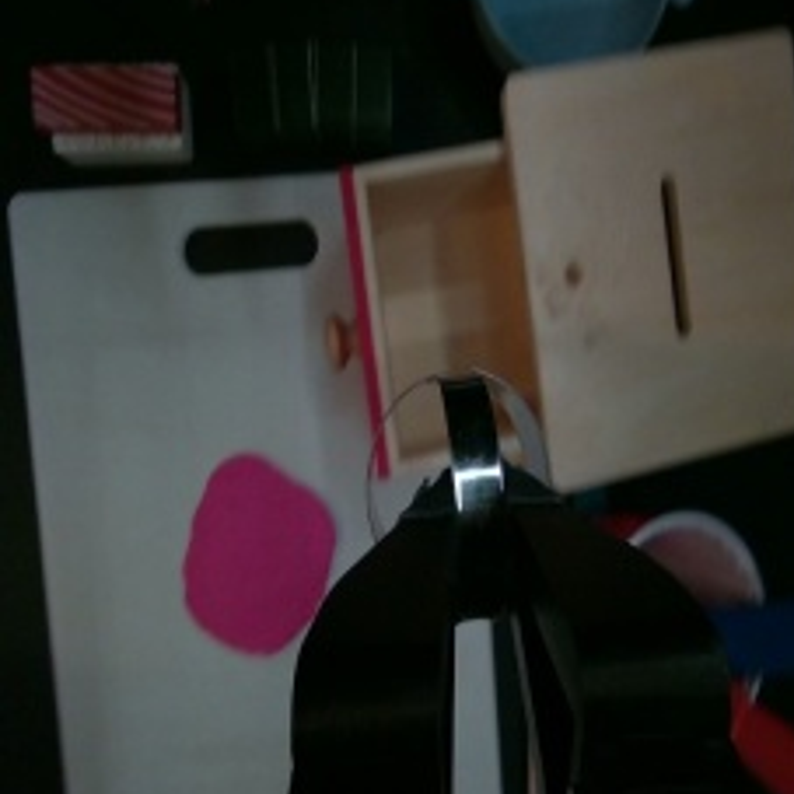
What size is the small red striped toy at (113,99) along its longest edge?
8.4 centimeters
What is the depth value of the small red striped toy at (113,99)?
31.0 centimeters
